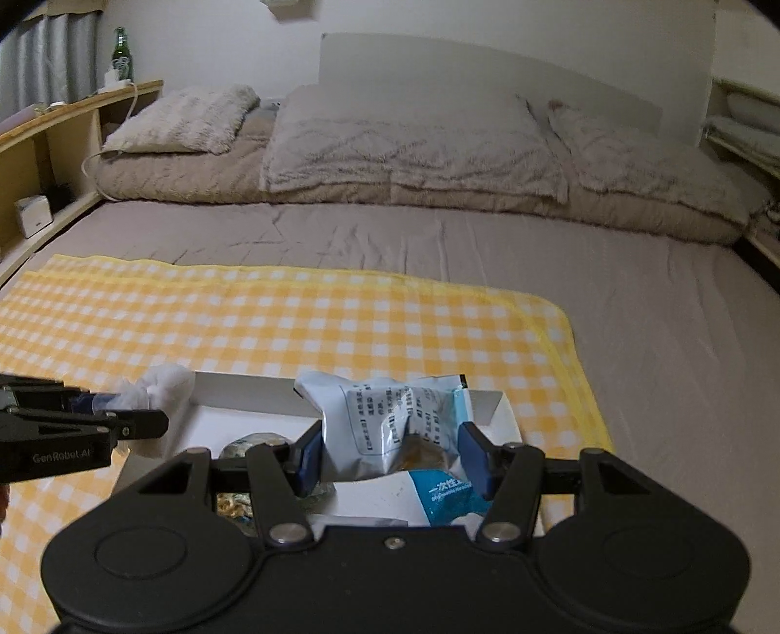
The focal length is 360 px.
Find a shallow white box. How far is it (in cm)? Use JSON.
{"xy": [228, 408], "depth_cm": 33.3}
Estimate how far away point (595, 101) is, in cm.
89.1
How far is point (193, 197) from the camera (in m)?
0.706
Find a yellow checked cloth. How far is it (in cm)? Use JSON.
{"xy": [87, 322], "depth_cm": 40.0}
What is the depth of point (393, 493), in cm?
28.8
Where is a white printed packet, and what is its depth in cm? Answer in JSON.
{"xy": [380, 425], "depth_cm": 12.7}
